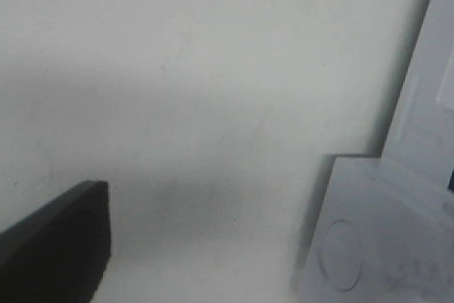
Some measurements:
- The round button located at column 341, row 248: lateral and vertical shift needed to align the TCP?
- 34 millimeters right and 107 millimeters down
